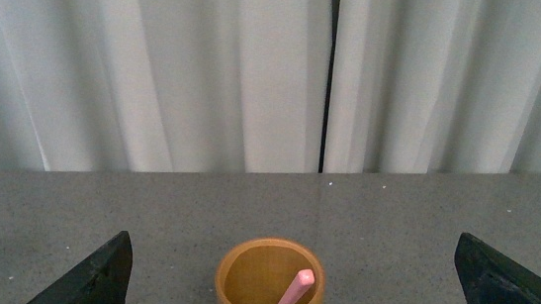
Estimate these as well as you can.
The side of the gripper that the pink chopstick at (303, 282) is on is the right.
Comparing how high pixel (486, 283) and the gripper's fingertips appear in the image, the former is lower.
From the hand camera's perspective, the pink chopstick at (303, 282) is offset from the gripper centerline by 0.08 m down.
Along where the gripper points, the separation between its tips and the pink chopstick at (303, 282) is 0.06 m.
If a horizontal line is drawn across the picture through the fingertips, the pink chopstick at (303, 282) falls below it.
